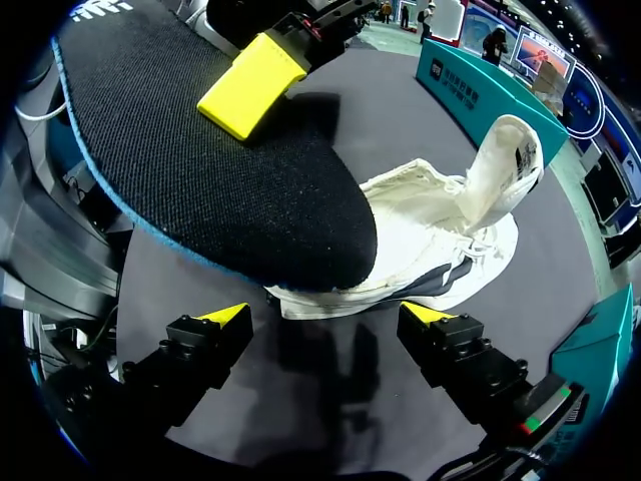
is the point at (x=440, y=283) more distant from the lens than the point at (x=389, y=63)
No
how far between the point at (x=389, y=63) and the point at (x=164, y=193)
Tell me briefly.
~0.787 m
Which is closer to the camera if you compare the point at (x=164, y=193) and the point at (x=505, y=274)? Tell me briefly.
The closer one is the point at (x=164, y=193).
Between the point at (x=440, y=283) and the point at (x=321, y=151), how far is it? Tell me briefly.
Close to 0.126 m.
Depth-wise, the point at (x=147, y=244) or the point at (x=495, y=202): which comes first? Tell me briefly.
The point at (x=495, y=202) is nearer.
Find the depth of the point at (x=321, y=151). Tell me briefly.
0.097 m from the camera.
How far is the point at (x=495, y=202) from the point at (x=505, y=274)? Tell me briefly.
Just about 0.205 m.
